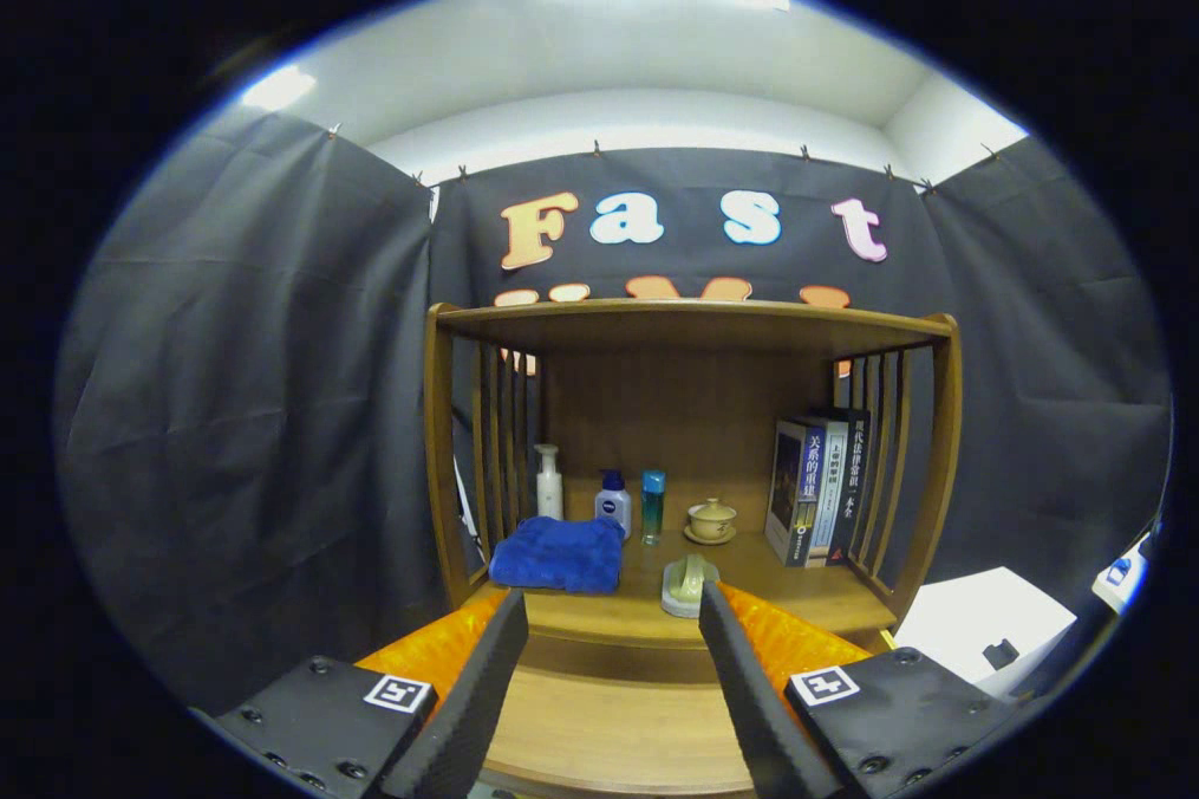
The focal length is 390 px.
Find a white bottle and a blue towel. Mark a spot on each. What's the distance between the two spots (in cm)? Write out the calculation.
White bottle: pixel (610, 506), depth ≈ 69.7 cm
Blue towel: pixel (558, 553), depth ≈ 50.9 cm
Gap in the image plane ≈ 8.2 cm
Depth gap = 69.7 − 50.9 = 18.8 cm
Straight-line distance = √(gap in the image plane² + depth gap²) = √(8.2² + 18.8²) = 20.5 cm
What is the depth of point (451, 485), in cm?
43.2
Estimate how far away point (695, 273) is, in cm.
111.0
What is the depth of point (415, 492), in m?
1.175
